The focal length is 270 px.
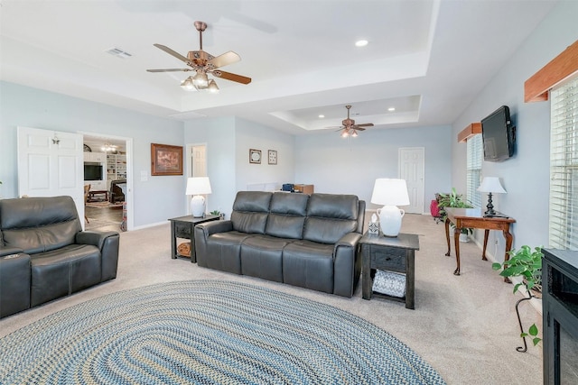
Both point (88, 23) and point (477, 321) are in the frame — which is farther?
point (88, 23)

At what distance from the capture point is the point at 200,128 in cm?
670

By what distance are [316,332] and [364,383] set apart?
54cm

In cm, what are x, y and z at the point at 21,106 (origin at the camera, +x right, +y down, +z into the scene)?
(-411, -132, 413)

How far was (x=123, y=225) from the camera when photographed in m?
5.75

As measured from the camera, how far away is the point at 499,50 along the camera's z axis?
9.53ft

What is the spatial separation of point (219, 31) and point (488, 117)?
11.4 ft

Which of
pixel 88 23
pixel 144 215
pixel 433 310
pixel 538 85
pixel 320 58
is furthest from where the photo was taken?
pixel 144 215

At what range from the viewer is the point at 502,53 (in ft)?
9.72

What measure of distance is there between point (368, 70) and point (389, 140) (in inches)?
185

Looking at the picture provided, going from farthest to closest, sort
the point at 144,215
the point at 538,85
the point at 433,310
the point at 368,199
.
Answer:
the point at 368,199 > the point at 144,215 > the point at 433,310 > the point at 538,85

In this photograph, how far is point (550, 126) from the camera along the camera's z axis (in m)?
2.23

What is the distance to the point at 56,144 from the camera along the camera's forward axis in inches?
174

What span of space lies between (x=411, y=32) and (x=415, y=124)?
486 centimetres

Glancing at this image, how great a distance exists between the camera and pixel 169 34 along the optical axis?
3209 mm

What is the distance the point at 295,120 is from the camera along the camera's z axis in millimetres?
7609

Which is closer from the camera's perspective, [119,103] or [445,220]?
[445,220]

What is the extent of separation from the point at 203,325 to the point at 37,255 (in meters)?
1.93

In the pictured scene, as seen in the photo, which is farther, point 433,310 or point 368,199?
point 368,199

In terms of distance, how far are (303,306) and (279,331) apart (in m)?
0.45

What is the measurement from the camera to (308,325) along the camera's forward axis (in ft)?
7.00

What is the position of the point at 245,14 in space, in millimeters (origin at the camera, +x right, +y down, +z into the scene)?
(-456, -1854, 2805)

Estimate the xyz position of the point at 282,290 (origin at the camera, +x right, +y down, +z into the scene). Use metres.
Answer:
(-0.07, 1.02, 2.80)
